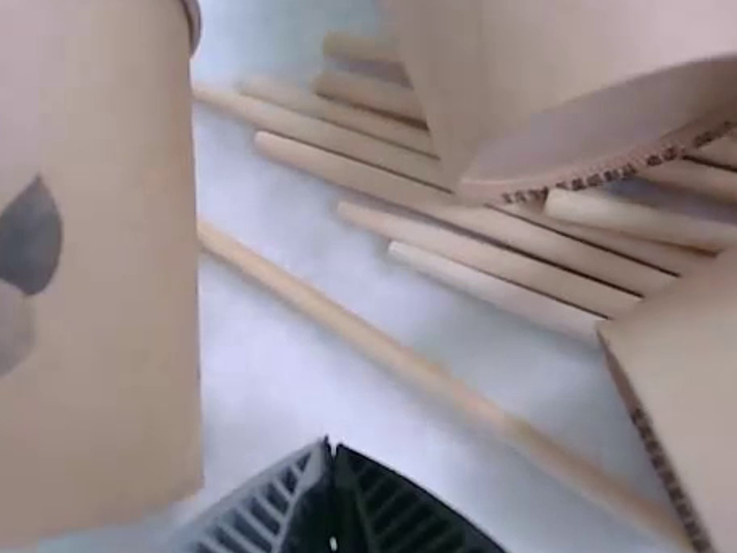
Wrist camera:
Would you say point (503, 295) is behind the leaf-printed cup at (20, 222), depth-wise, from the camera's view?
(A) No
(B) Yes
B

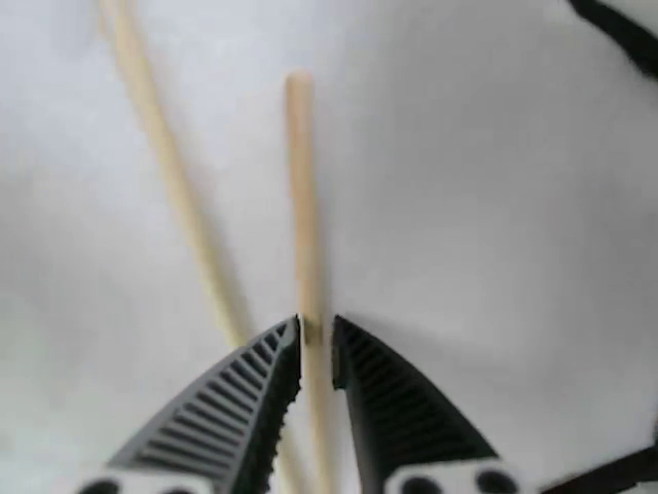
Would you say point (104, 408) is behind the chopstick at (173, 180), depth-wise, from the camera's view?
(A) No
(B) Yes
B

